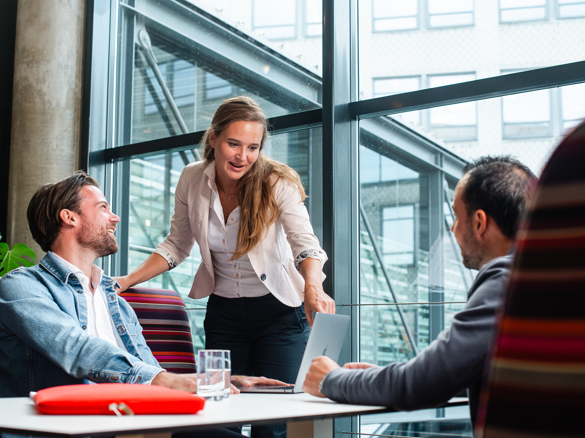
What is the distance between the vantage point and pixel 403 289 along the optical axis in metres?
2.93

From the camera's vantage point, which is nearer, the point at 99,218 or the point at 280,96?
the point at 99,218

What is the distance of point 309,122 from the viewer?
10.4ft

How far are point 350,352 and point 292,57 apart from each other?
1677 mm

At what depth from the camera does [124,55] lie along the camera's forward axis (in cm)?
414

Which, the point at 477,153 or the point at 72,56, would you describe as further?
the point at 72,56

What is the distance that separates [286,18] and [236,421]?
117 inches

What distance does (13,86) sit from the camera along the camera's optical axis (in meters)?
3.93

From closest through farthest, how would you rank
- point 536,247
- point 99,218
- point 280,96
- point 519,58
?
point 536,247 → point 99,218 → point 519,58 → point 280,96

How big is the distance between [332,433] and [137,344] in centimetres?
127

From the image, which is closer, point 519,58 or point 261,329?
point 261,329

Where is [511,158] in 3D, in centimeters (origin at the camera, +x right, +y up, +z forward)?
(42, 12, 114)

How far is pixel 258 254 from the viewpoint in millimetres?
2161

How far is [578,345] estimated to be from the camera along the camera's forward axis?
1.41ft

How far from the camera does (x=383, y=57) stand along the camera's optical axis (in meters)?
3.12

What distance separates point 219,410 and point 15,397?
620 millimetres

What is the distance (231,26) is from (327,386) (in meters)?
2.97

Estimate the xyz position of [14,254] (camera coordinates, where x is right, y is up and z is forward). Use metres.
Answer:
(-1.55, -0.20, 3.27)

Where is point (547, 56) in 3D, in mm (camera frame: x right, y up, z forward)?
(1146, 733, 2668)

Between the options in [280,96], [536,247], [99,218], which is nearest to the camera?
[536,247]

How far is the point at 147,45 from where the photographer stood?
13.2 feet

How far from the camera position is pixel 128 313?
1909 mm

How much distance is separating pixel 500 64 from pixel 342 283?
4.24 feet
